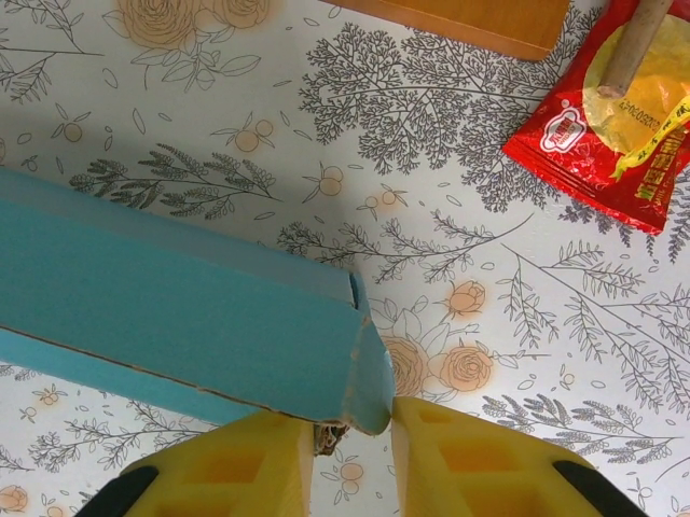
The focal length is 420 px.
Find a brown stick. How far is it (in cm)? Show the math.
Pixel: (636, 40)
Edges: (620, 39), (645, 52)
Size in the image = √((645 - 620)² + (52 - 39)²) = 28 px
True size ≈ 1.2 cm
Depth = focal length × true size / size in the image = 420 × 1.2 / 28 = 18.0 cm
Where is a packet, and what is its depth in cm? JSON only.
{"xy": [617, 153], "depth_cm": 19.7}
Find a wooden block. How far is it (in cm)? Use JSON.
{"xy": [521, 29], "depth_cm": 18.6}
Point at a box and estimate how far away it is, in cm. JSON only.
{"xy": [133, 304], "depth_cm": 8.7}
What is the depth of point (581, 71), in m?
0.191
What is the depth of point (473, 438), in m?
0.071
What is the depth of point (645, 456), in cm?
23.5
